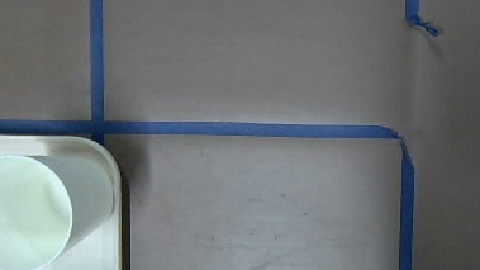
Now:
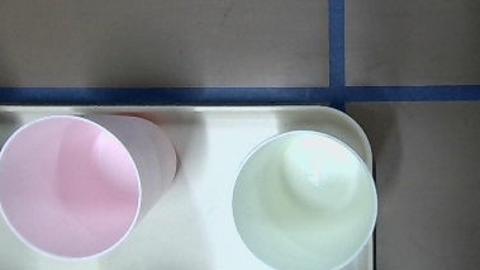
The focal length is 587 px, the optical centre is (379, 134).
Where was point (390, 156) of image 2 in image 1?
[142, 181]
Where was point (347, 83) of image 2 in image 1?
[106, 117]
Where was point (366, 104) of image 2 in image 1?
[122, 136]
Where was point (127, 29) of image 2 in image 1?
out of view
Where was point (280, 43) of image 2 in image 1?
[49, 83]
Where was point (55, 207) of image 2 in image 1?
out of view
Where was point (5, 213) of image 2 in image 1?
out of view
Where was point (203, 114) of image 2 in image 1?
out of view
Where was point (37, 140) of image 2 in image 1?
out of view
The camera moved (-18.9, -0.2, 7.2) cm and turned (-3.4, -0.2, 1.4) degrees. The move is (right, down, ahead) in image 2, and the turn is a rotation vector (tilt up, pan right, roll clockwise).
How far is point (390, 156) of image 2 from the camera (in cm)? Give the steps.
Same point in image 1: (142, 181)
Lens distortion: small
Corrected for the turn = (142, 181) rotated by (3.4, 0.2, -1.4) degrees = (146, 152)
Shift in x = 146 − 390 = -244 px
Pixels from centre = 146 − 379 = -233 px
Depth = (focal length × move right − pixels from centre × move ahead) / shift = (587 × (-18.9) − (-233) × 7.2) / (-244) = (-11094.3 − (-1677.6)) / (-244) = -9416.7 / (-244) = 38.6 cm
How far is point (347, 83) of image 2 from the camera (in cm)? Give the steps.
Same point in image 1: (106, 117)
Lens distortion: small
Corrected for the turn = (106, 117) rotated by (3.4, 0.2, -1.4) degrees = (107, 89)
Shift in x = 107 − 347 = -240 px
Pixels from centre = 107 − 379 = -272 px
Depth = (focal length × move right − pixels from centre × move ahead) / shift = (587 × (-18.9) − (-272) × 7.2) / (-240) = (-11094.3 − (-1958.4)) / (-240) = -9135.9 / (-240) = 38.1 cm
